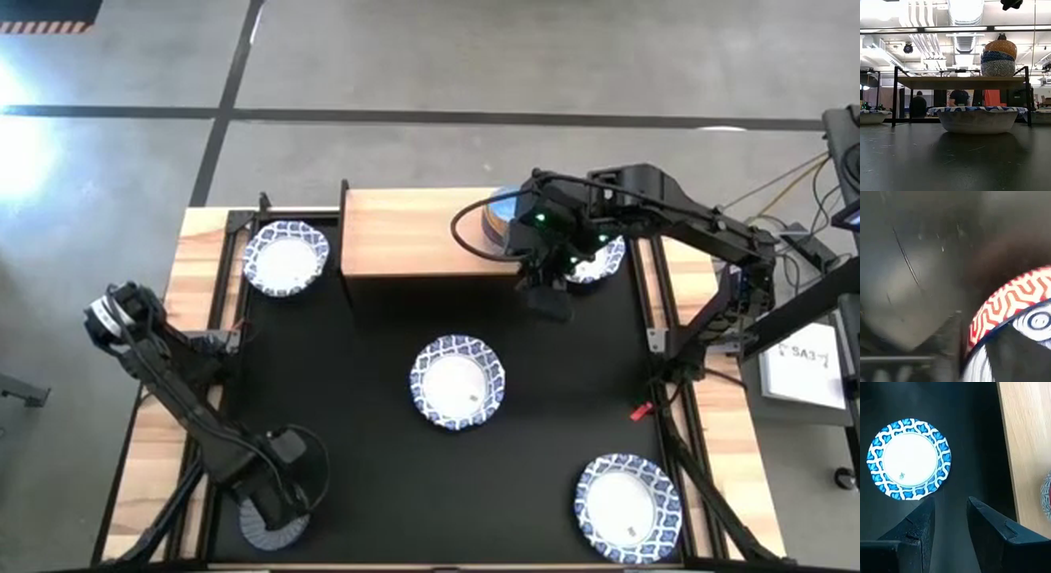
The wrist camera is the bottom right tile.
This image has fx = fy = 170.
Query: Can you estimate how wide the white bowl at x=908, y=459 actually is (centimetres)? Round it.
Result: 18
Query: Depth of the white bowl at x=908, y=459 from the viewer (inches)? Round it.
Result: 17
